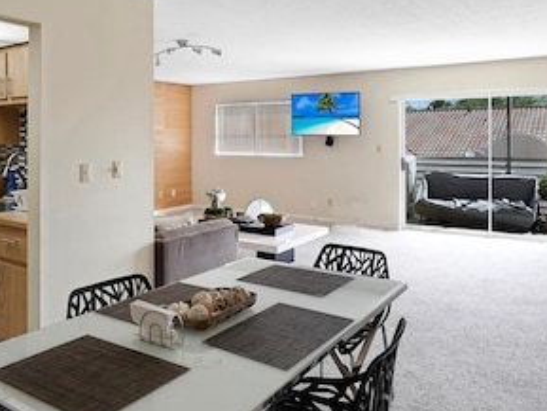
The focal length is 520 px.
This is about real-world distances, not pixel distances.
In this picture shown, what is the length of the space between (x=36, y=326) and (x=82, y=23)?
5.56 ft

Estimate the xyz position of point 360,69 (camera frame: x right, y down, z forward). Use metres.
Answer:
(1.21, -1.92, 7.11)

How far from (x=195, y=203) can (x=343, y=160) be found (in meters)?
3.01

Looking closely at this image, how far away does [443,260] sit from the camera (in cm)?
568

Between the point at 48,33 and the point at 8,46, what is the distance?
3.89 feet

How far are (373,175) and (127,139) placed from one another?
4.88 meters

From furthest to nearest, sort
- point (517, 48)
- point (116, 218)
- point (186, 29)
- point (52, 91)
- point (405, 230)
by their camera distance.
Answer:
point (405, 230), point (517, 48), point (186, 29), point (116, 218), point (52, 91)

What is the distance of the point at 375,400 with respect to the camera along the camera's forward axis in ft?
5.26

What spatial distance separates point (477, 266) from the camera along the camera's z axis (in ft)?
17.8

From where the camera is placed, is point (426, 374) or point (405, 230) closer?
point (426, 374)

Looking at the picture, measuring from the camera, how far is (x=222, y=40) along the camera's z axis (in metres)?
4.98

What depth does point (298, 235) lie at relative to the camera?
16.8 ft

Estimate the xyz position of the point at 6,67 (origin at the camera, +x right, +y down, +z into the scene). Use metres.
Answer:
(-1.94, -1.02, 3.68)

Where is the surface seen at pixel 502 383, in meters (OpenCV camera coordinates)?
(1.22, 0.92, 2.97)

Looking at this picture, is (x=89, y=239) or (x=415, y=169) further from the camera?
(x=415, y=169)

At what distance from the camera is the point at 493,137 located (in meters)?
7.14

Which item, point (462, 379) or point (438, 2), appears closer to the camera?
point (462, 379)

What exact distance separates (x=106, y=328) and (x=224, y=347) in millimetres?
438

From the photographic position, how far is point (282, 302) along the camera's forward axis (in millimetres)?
2062

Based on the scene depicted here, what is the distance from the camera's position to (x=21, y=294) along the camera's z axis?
10.3 ft

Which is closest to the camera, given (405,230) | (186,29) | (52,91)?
(52,91)

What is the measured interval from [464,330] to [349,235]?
3.36 meters

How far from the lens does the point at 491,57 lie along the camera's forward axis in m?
6.05
